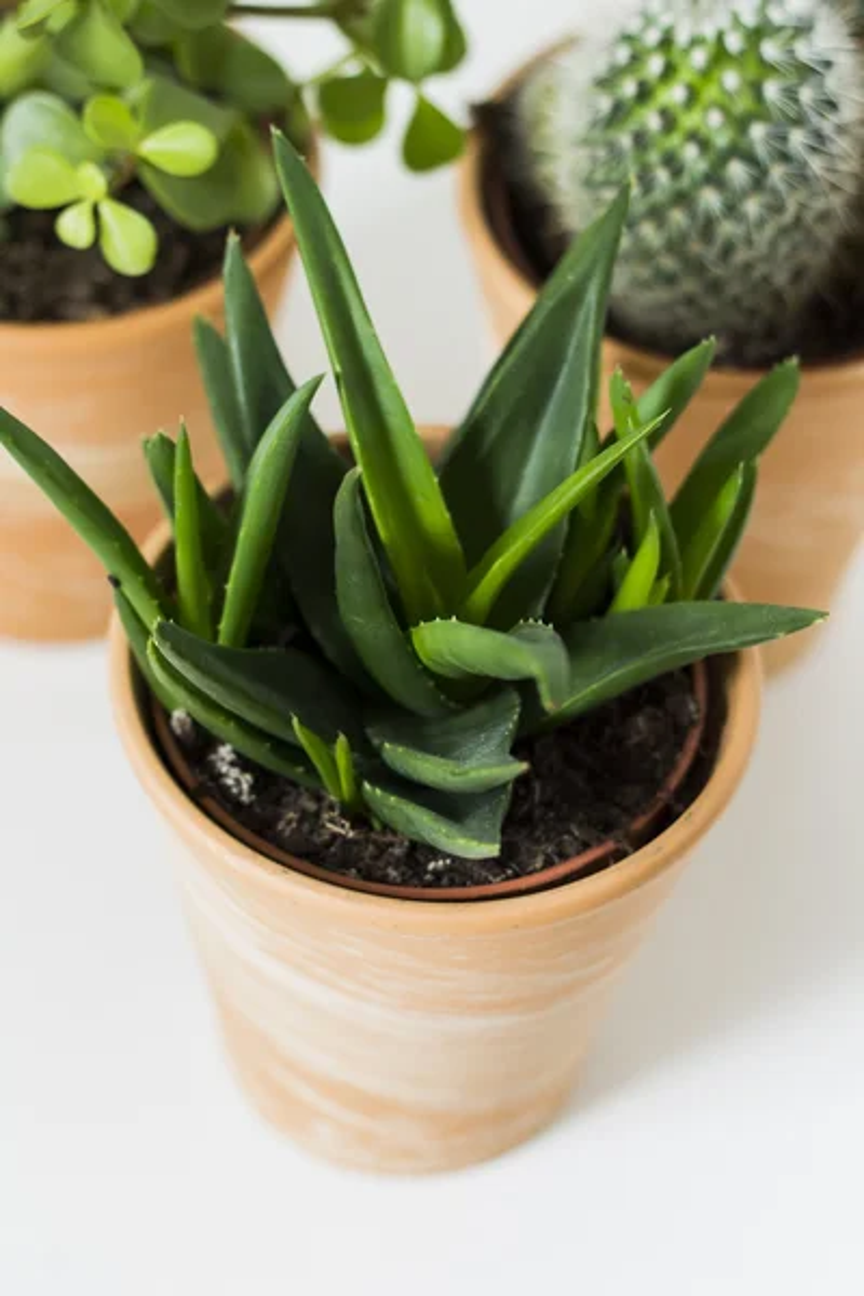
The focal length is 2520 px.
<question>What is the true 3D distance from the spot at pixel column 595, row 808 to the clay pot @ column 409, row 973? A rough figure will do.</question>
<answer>~47 mm</answer>
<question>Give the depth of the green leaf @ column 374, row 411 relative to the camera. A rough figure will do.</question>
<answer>~433 mm</answer>
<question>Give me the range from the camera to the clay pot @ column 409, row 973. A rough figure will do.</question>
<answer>~445 mm</answer>
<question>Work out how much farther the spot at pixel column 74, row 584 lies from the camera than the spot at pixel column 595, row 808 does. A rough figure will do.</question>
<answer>~131 mm</answer>
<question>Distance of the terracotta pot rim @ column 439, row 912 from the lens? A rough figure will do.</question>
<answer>~427 mm</answer>
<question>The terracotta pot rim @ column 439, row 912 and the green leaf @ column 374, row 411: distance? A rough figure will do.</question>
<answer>~86 mm</answer>
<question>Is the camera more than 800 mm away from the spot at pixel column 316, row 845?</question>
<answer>nope</answer>
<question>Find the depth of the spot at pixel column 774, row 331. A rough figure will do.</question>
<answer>~565 mm</answer>
